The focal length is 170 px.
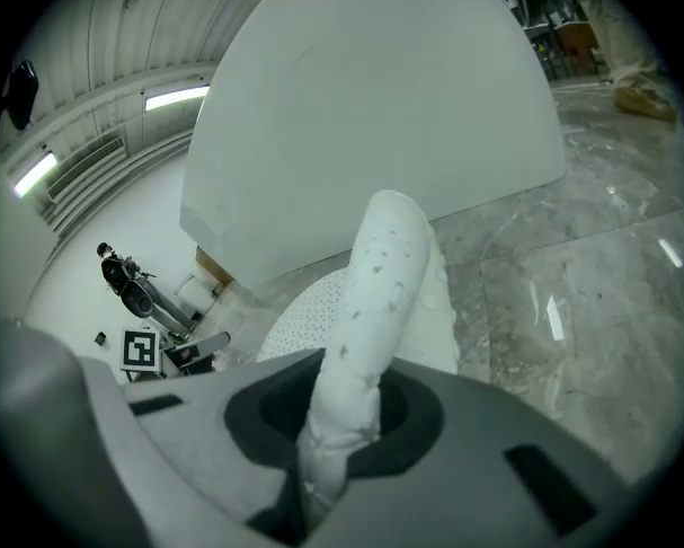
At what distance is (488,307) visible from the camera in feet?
0.492

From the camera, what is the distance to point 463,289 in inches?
7.24

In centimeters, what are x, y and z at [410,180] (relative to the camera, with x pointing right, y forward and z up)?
(12.7, 27.8, 17.1)

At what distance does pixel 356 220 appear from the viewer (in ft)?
1.263

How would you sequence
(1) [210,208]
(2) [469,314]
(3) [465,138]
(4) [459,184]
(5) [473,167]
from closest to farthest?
(2) [469,314], (3) [465,138], (5) [473,167], (4) [459,184], (1) [210,208]

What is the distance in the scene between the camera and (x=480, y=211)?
0.247 metres

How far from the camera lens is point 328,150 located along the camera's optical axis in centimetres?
28.2

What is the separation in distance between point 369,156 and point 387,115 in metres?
0.077

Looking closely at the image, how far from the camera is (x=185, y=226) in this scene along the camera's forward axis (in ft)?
2.260

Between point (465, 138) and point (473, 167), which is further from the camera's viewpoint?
point (473, 167)

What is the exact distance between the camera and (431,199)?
0.945 feet

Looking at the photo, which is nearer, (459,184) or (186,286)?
(459,184)

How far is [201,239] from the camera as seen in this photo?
720 mm

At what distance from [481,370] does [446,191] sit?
0.950ft

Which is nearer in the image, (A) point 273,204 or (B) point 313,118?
(B) point 313,118

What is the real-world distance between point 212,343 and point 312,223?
1.146 ft

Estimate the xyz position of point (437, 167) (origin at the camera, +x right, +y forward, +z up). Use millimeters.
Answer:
(166, 243, 184)

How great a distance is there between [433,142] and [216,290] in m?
3.206

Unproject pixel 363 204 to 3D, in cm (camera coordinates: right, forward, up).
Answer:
(4.6, 34.9, 14.9)

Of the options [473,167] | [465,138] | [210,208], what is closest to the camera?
[465,138]

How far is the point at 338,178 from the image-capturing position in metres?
0.320

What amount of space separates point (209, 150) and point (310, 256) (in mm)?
442

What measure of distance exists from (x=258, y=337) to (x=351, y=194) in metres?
0.450
